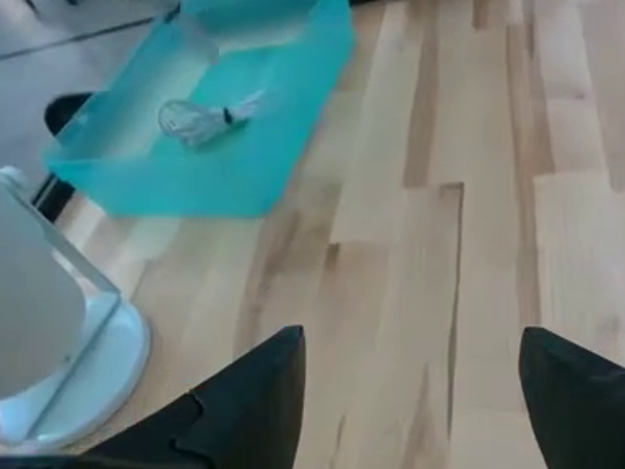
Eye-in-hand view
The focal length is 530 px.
<question>Determine whether the bin @ 255,154 is positioned at a distance of less than 20cm from the camera. True or false?</question>
<answer>false</answer>
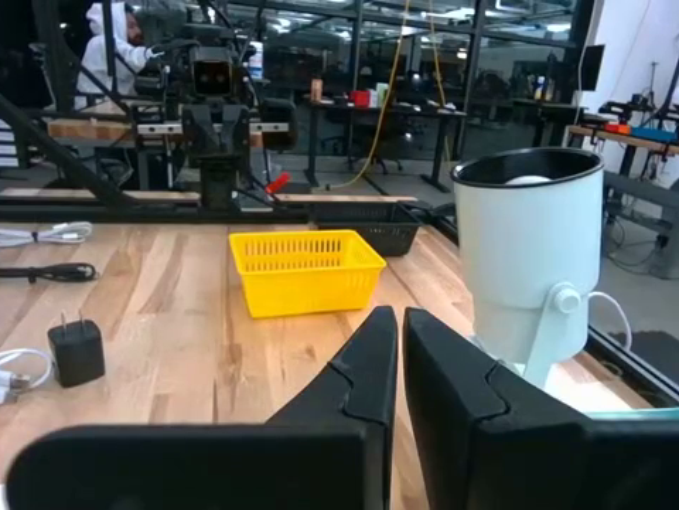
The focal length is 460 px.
<question>Determine whether the point at 389,64 is positioned at a distance of less than 1000cm from the camera. True or false?</question>
<answer>true</answer>
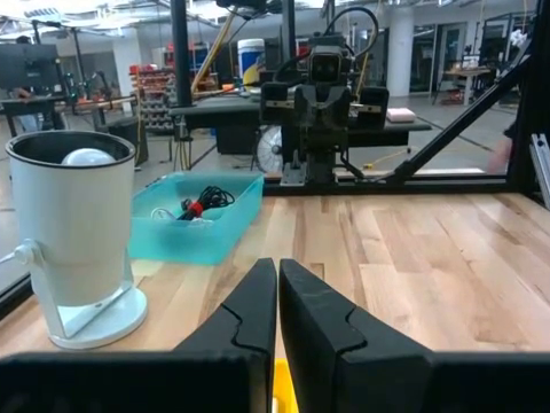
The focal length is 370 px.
<question>Determine whether the point at 244,304 is positioned at a distance of less than 20cm from the camera. True or false?</question>
<answer>true</answer>
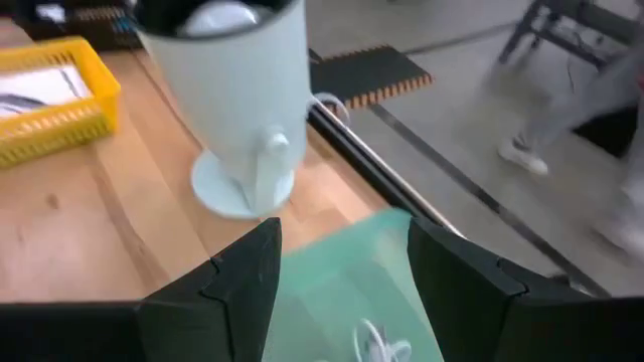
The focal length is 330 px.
<question>Determine whether the teal bin @ 342,262 is positioned at a distance of less than 13cm from the camera. True or false?</question>
<answer>false</answer>
